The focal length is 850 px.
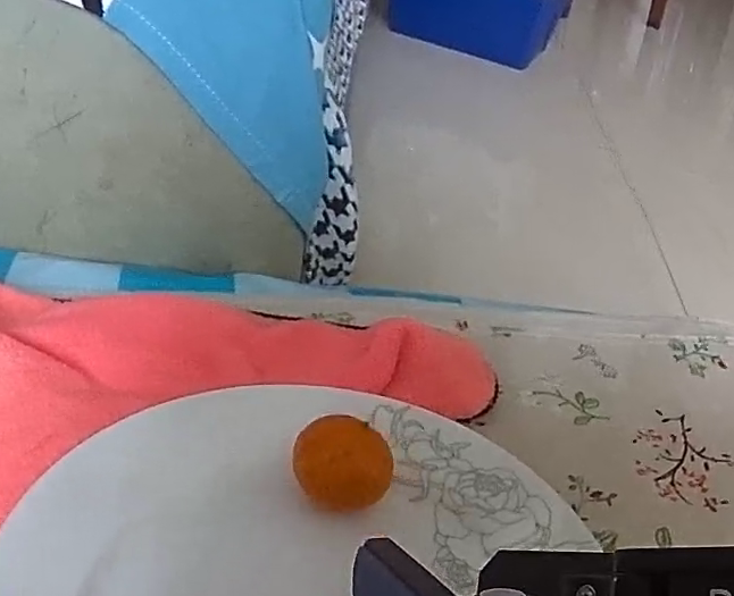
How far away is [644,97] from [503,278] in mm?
942

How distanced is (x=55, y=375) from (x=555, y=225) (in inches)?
40.08

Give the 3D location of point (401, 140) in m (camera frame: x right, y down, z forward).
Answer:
(0.061, -0.255, 1.367)

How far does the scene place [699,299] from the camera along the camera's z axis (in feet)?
3.719

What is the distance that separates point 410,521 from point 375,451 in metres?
0.030

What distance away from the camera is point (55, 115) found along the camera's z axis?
370 mm

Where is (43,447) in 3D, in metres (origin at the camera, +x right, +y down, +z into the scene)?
(-0.108, 0.051, 0.268)

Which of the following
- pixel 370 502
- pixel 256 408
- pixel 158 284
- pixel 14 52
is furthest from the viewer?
pixel 158 284

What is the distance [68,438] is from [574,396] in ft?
0.722

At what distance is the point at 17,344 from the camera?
0.293 metres

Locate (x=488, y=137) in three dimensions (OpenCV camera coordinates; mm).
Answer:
(214, -273, 1441)

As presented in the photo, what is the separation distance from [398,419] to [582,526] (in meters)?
0.079

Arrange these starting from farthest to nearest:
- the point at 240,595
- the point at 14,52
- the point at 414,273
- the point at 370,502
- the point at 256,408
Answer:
1. the point at 414,273
2. the point at 14,52
3. the point at 256,408
4. the point at 370,502
5. the point at 240,595

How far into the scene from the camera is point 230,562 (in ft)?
0.847

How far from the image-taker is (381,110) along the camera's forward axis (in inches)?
57.20

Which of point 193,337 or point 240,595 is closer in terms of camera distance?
point 240,595

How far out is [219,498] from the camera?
0.277 metres

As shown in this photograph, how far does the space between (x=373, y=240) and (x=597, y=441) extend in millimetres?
774

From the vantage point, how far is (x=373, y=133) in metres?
1.375

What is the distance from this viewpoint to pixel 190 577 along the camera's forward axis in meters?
0.250

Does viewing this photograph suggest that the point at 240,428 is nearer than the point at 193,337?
Yes

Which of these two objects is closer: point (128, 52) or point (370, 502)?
point (370, 502)

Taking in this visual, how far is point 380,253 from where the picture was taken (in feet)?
3.547
